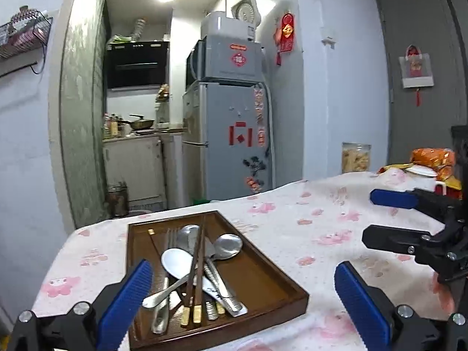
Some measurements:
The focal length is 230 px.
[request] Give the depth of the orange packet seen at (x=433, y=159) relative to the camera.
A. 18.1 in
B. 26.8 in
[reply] A
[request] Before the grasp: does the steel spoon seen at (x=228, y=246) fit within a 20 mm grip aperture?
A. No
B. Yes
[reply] A
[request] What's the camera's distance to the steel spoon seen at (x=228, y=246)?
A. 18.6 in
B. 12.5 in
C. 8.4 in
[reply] B
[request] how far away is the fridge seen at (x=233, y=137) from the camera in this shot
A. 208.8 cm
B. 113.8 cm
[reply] B
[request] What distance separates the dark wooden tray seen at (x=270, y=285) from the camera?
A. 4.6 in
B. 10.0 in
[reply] B
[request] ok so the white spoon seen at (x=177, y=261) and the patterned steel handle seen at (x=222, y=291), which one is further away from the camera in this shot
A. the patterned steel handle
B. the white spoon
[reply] B
